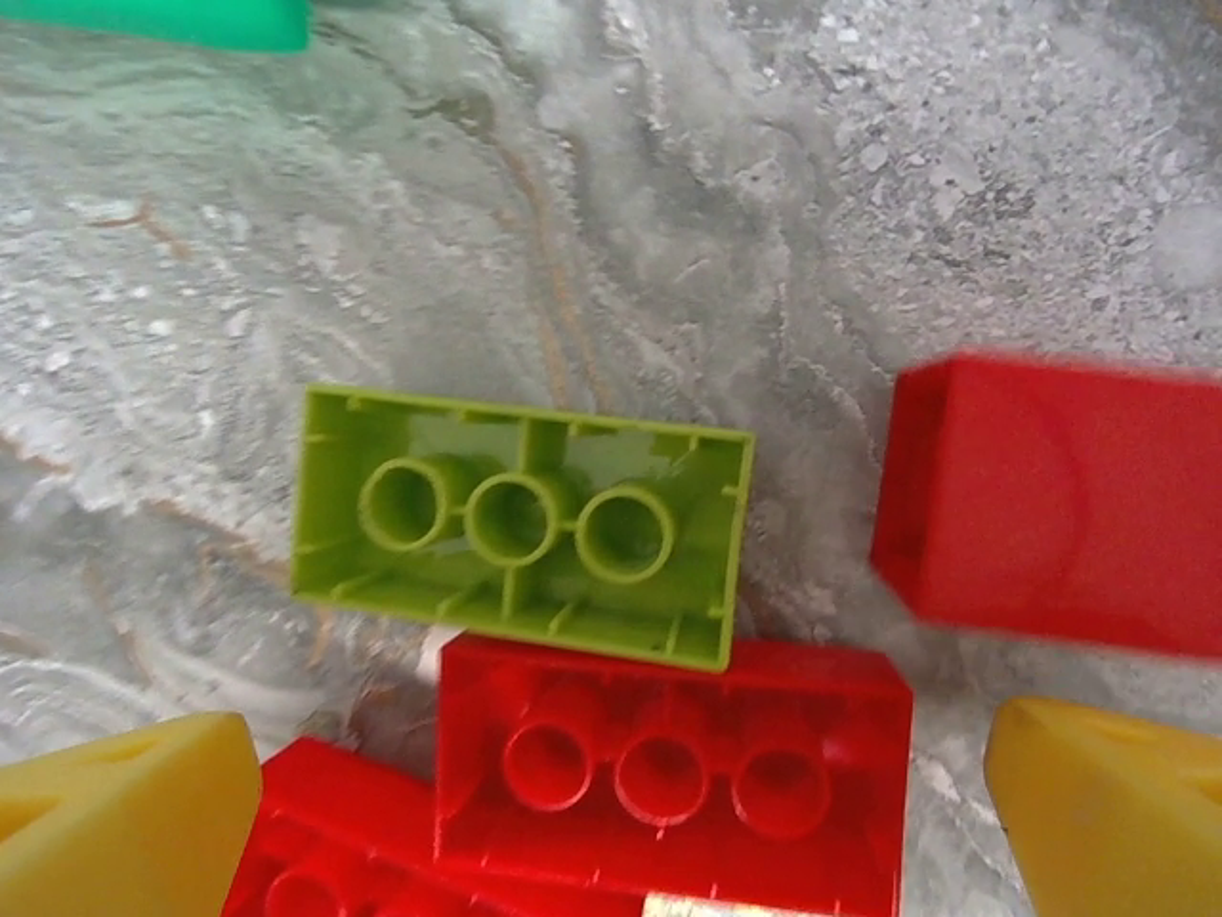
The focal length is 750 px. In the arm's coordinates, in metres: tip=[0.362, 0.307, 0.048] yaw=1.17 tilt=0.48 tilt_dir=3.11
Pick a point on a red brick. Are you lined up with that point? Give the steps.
Red brick: at (669, 767)
Going straight down, the gripper lands at: (634, 716)
Error right in the picture ≈ 0.004 m
Error up in the picture ≈ -0.008 m
Picture right, in the arm's axes = (cos(yaw), sin(yaw)) = (cos(1.17), sin(1.17)) = (0.390, 0.921)
Picture up, in the arm's axes = (-sin(yaw), cos(yaw)) = (-0.921, 0.390)
Move = error right × picture right + error up × picture up = 0.004 × (0.390, 0.921) + (-0.008) × (-0.921, 0.390) = (0.009, 0.001) m
New position = tip + move = (0.362, 0.307) + (0.009, 0.001) = (0.371, 0.308) m
Length of the move = √(0.009² + 0.001²) = 0.009 m
Lined up (within 0.02 m)? 0.009 < 0.02, so yes
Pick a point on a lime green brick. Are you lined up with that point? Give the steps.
Lime green brick: at (518, 526)
Going straight down, the gripper lands at: (634, 716)
Error right in the picture ≈ -0.019 m
Error up in the picture ≈ 0.026 m
Picture right, in the arm's axes = (cos(yaw), sin(yaw)) = (cos(1.17), sin(1.17)) = (0.390, 0.921)
Picture up, in the arm's axes = (-sin(yaw), cos(yaw)) = (-0.921, 0.390)
Move = error right × picture right + error up × picture up = -0.019 × (0.390, 0.921) + 0.026 × (-0.921, 0.390) = (-0.031, -0.007) m
New position = tip + move = (0.362, 0.307) + (-0.031, -0.007) = (0.331, 0.300) m
Length of the move = √((-0.031)² + (-0.007)²) = 0.032 m
Lined up (within 0.02 m)? 0.032 ≥ 0.02, so no
